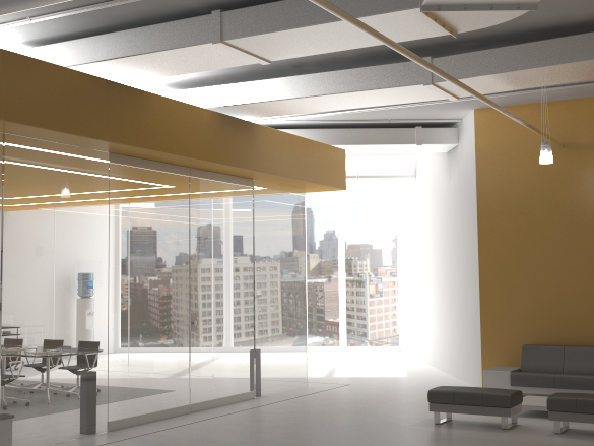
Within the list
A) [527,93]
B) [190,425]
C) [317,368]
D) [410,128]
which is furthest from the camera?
[317,368]

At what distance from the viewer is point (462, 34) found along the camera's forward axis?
1026cm

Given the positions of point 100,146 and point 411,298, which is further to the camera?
point 411,298

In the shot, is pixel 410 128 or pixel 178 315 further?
pixel 410 128

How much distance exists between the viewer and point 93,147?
404 inches

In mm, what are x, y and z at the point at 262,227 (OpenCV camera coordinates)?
(-536, 61, 13865)

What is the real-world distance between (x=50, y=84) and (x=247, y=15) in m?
2.15

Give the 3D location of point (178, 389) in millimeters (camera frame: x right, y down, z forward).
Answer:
(-1554, 2173, 11731)

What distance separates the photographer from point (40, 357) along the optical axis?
9.48 meters

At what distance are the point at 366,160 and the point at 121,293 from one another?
10907 mm

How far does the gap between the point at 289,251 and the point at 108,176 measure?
15.3ft

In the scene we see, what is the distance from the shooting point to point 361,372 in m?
17.4

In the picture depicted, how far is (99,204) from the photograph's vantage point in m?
10.4

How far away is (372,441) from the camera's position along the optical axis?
9892 mm

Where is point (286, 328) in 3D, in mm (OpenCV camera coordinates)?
(-169, 1684, 14440)

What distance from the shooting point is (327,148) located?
14902 millimetres

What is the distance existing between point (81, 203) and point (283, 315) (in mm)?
5056

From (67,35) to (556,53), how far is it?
17.7 ft

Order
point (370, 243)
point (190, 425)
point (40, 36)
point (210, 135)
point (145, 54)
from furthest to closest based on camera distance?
1. point (370, 243)
2. point (210, 135)
3. point (190, 425)
4. point (40, 36)
5. point (145, 54)

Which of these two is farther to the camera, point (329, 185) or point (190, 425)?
point (329, 185)

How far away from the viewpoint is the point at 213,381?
1250cm

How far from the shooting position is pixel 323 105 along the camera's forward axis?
11.8 meters

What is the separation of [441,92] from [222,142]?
9.69ft
